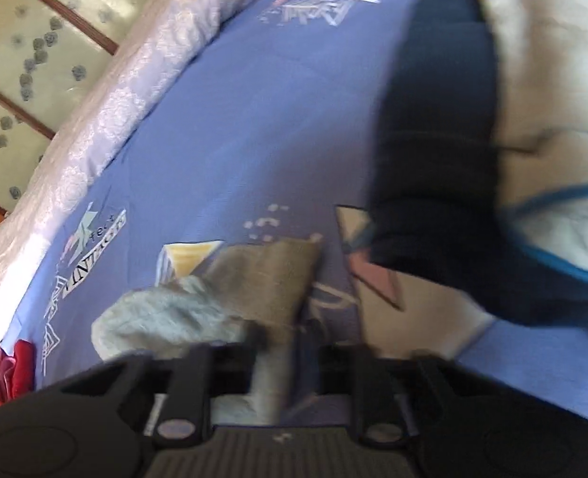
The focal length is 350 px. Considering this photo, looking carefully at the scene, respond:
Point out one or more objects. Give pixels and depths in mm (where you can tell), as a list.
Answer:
- pale garment (572, 83)
- pants (241, 287): 154 mm

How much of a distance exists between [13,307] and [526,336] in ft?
3.367

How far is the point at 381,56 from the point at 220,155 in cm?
16.9

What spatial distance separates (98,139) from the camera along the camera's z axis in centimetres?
58.9

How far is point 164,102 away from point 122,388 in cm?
60.6

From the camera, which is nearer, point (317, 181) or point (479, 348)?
point (479, 348)

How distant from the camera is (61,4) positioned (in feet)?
4.150

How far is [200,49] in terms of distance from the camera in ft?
1.893

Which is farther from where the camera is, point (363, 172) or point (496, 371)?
point (363, 172)

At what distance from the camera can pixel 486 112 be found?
7.7 cm

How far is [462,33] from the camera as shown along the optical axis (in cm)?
9.3

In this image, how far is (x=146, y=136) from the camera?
533 millimetres

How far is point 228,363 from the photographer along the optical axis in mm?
89

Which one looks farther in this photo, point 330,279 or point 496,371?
point 330,279

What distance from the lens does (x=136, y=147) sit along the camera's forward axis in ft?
1.768

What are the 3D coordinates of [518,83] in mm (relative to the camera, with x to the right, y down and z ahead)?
(57, -40, 71)

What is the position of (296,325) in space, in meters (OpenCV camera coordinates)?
(0.001, 0.036, 0.146)

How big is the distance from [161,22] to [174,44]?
0.207 feet
